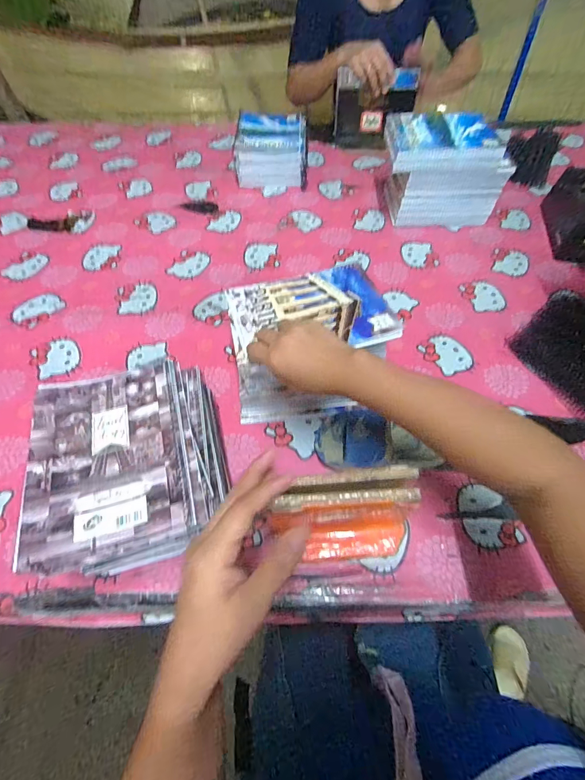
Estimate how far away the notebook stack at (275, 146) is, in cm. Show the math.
Edge pixels: (269, 113), (269, 190)
Real span ≈ 18.6 cm
Span in the image = 190 − 113 = 77 px
Focal length ≈ 360 px
Depth = focal length × real span ÷ span in the image = 360 × 18.6 ÷ 77 = 87.0 cm
